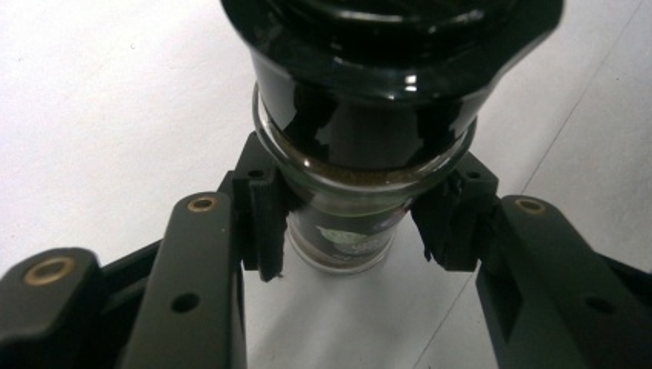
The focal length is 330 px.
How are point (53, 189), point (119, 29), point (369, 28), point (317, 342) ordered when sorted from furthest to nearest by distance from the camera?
point (119, 29) > point (53, 189) > point (317, 342) > point (369, 28)

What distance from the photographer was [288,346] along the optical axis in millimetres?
116

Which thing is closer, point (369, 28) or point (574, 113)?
point (369, 28)

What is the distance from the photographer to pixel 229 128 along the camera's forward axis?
0.15 m

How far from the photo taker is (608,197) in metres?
0.14

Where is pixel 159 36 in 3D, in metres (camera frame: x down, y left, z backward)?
(-0.080, 0.089, -0.177)

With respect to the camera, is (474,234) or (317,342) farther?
(317,342)

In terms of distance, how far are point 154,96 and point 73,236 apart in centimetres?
7.2

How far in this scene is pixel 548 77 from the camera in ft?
0.55

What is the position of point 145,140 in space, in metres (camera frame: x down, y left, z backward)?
(-0.020, 0.082, -0.150)

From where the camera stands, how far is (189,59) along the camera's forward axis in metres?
0.17

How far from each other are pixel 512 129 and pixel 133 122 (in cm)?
17.6

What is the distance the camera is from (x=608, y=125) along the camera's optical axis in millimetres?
156

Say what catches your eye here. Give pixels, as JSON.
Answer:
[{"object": "dark glass spice jar", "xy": [360, 152]}]

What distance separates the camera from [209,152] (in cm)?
14.8

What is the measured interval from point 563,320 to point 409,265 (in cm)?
9.7

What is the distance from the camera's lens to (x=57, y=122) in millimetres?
154

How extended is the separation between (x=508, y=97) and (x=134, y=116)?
0.18m
